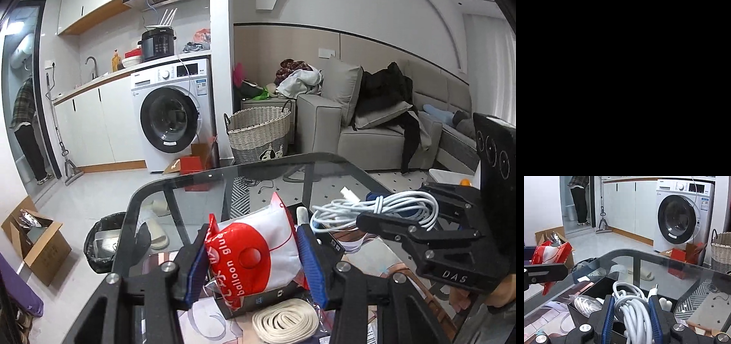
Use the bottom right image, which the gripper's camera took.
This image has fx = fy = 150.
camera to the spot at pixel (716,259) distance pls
96.4 cm.
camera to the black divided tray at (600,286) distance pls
32.0 cm.
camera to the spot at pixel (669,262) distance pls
57.0 cm.
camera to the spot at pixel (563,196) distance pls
314.6 cm.
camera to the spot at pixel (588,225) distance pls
265.9 cm.
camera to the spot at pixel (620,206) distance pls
208.6 cm.
